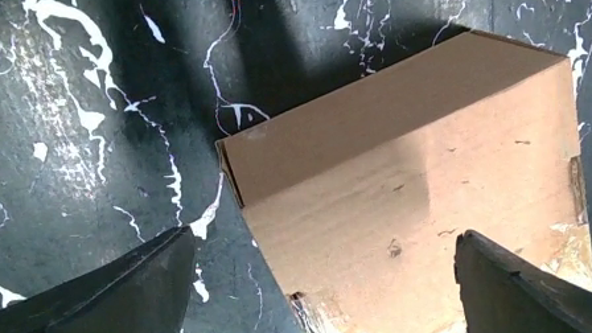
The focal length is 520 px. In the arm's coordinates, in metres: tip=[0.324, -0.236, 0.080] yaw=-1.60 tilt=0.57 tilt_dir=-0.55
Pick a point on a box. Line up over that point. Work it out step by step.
Box: at (358, 186)
Spot straight below the gripper: (316, 229)
Gap right in the image ≈ 0.013 m
Gap up in the image ≈ 0.012 m
Image right, in the arm's axes = (cos(yaw), sin(yaw)) = (cos(-1.60), sin(-1.60)) = (-0.029, -1.000)
Image up, in the arm's axes = (-sin(yaw), cos(yaw)) = (1.000, -0.029)
Move = gap right × image right + gap up × image up = 0.013 × (-0.029, -1.000) + 0.012 × (1.000, -0.029) = (0.012, -0.013) m
Target = tip + move = (0.324, -0.236) + (0.012, -0.013) = (0.336, -0.249) m
Length of the move = √(0.012² + (-0.013)²) = 0.018 m
Lined up to begin with (within 0.02 m)? 0.018 < 0.02, so yes
